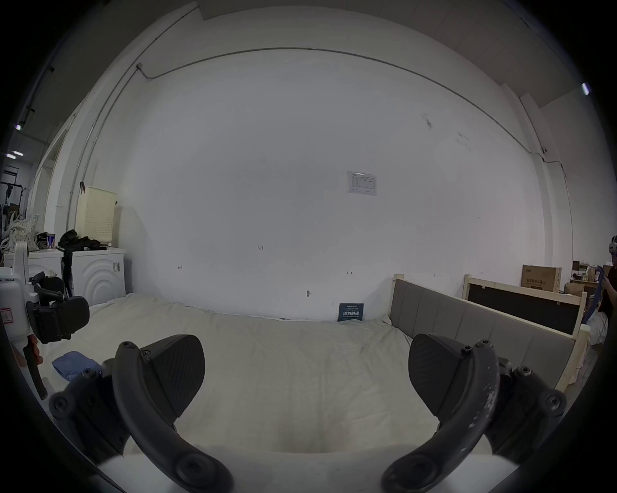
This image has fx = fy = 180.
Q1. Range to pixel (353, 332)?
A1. Somewhere near 0.960 meters.

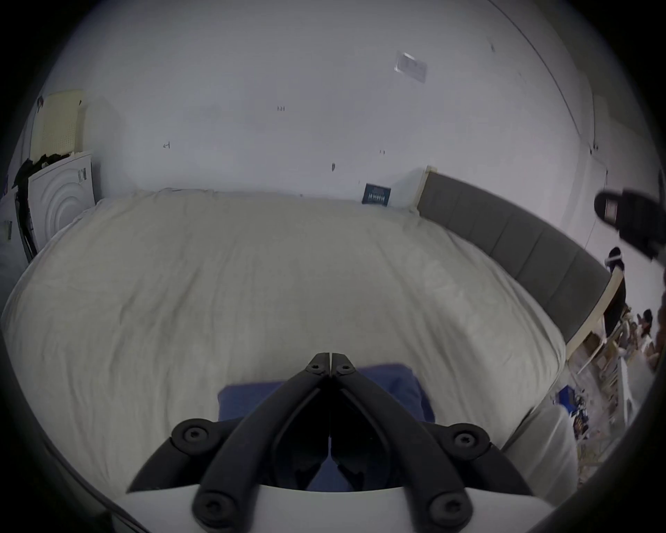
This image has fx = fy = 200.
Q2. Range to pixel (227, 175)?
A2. Somewhere near 0.896 meters.

